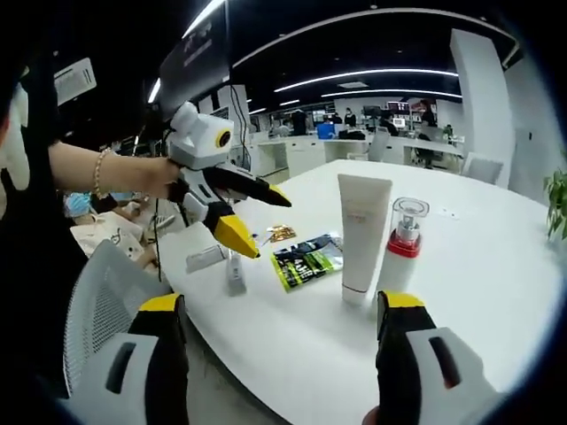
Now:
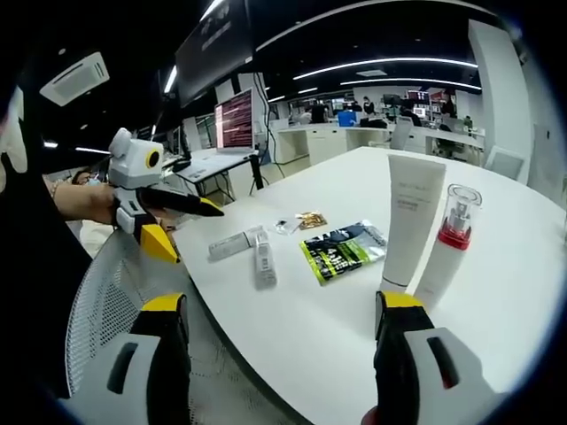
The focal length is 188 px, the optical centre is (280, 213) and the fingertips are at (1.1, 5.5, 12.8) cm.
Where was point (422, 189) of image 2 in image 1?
[369, 204]
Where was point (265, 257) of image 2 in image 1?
[236, 267]
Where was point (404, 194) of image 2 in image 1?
[353, 209]
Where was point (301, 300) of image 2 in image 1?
[270, 307]
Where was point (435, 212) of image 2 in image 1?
[384, 224]
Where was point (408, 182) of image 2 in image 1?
[356, 198]
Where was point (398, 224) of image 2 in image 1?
[350, 236]
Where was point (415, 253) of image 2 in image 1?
[369, 262]
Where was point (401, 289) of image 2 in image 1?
[361, 294]
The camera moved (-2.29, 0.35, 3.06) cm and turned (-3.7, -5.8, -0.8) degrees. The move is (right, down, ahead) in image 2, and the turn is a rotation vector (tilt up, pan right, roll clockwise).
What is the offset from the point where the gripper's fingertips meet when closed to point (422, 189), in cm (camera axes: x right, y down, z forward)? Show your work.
In image 1: (369, 204)
Lens distortion: too large to triangulate
Estimated depth ≈ 14.0 cm
Right of the camera ≈ 13.4 cm
Down from the camera ≈ -2.2 cm
From the fingertips = (right, down, depth) - fingertips = (13.4, -2.2, 14.0) - (1.1, 5.5, 12.8) = (12.3, -7.7, 1.2) cm
Would the fingertips close on that exact spot? no
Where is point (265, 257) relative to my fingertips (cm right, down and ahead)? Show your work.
In image 1: (236, 267)
Lens distortion: small
Corrected for the turn = (236, 267) rotated by (3.7, 5.8, 0.8) degrees = (256, 253)
Disparity in x = 256 - 265 = -9 px, too small to triangulate
Estimated depth ≈ 30.7 cm
Right of the camera ≈ -2.6 cm
Down from the camera ≈ 7.4 cm
From the fingertips = (right, down, depth) - fingertips = (-2.6, 7.4, 30.7) - (1.1, 5.5, 12.8) = (-3.7, 1.9, 17.9) cm
Would the fingertips close on that exact spot? no
